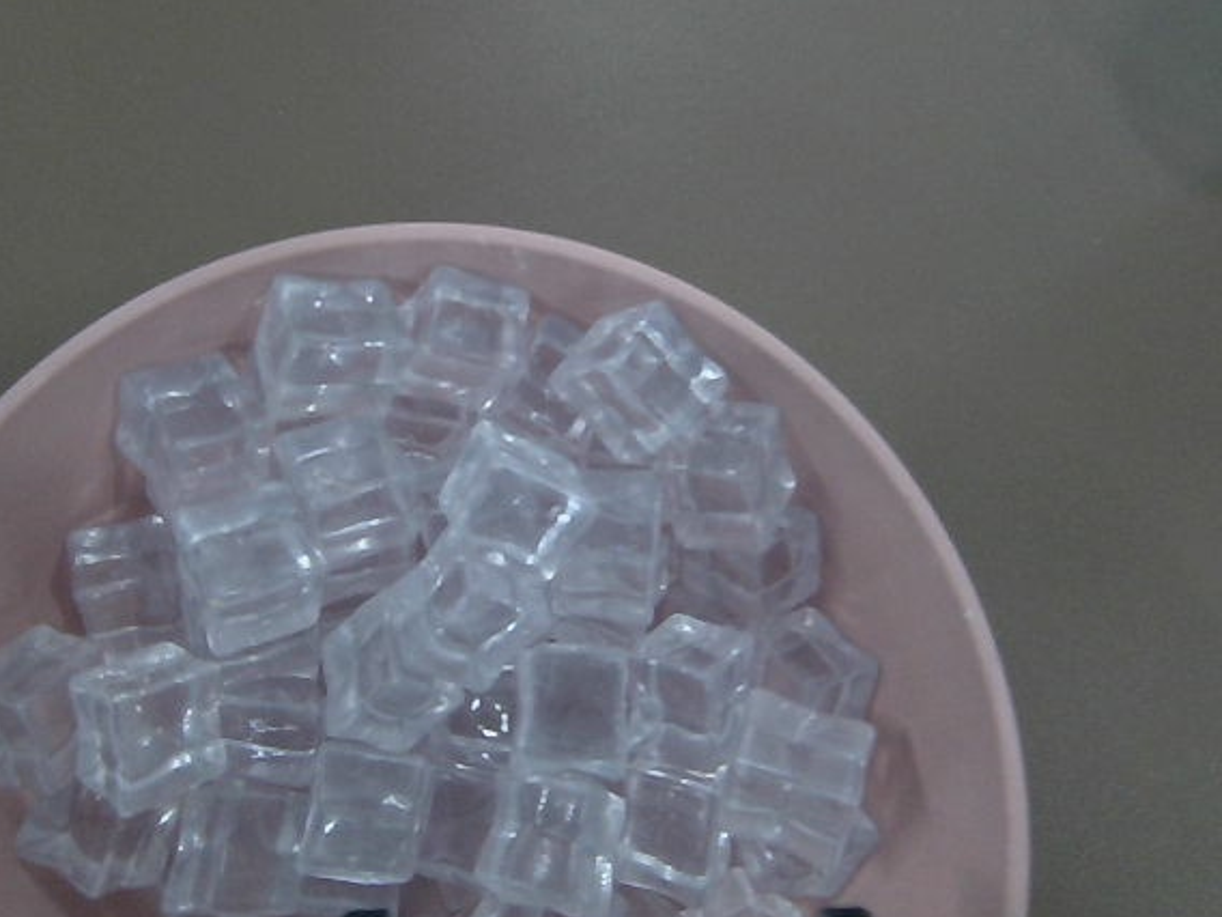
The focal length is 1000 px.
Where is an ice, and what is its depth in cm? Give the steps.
Location: (149, 741)
Edges: (142, 648), (155, 806)
Apparent span = √((155 - 142)² + (806 - 648)²) = 159 px
Actual span ≈ 3.0 cm
Distance = focal length · actual span / apparent span = 1000 · 3.0 / 159 = 18.9 cm
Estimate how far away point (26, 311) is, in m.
0.279
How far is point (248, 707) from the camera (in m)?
0.198
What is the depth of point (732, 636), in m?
0.205
